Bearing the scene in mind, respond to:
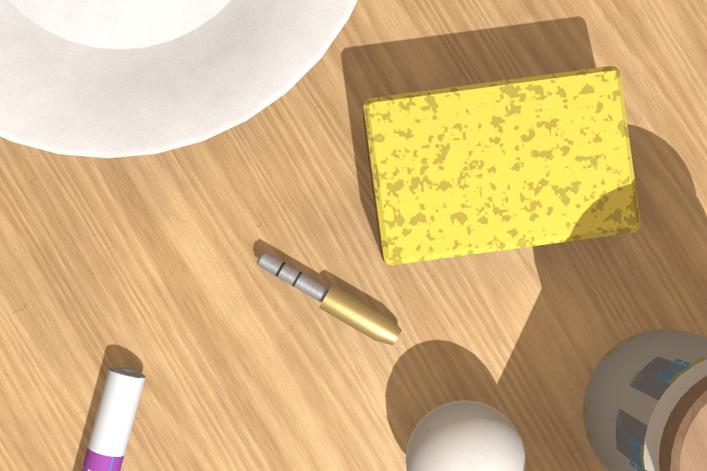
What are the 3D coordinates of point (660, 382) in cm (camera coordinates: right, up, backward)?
(9.7, -4.7, -31.5)

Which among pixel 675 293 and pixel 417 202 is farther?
pixel 675 293

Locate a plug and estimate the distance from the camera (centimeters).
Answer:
(336, 302), 38.2 centimeters

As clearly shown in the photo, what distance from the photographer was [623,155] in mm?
362

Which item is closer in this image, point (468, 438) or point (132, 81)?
point (468, 438)

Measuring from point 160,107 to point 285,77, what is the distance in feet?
0.163

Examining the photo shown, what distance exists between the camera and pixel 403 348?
39.3cm

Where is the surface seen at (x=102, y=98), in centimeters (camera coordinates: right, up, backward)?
(-9.6, 5.2, -38.1)

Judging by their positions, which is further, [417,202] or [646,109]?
[646,109]

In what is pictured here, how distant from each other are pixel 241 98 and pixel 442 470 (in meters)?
0.155

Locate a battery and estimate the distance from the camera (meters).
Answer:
[114, 420], 0.379 meters

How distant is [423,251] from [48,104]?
0.501 feet

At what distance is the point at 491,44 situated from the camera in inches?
15.51

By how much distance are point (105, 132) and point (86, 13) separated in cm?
5.3

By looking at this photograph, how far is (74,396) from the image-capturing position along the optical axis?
39.3 cm

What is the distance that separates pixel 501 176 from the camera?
1.187ft

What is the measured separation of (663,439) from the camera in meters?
0.296

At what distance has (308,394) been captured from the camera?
0.393m

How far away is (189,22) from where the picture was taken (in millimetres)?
390
